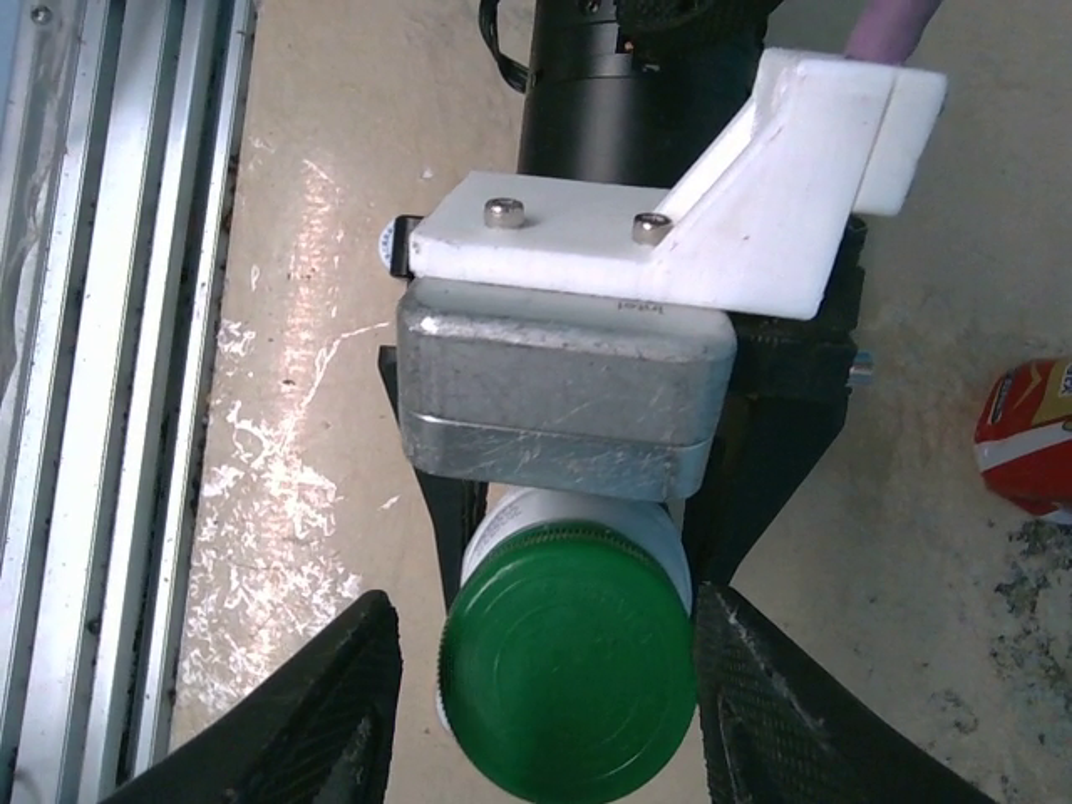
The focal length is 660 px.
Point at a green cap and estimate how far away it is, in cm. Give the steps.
Pixel: (566, 685)
Endpoints: (439, 663), (690, 663)
Size in pixels = 690 - 439 = 251 px
Physical size ≈ 3.7 cm
Depth = focal length · physical size / size in pixels = 660 · 3.7 / 251 = 9.7 cm
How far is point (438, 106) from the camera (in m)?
0.315
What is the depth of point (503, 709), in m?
0.095
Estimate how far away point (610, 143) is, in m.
0.143
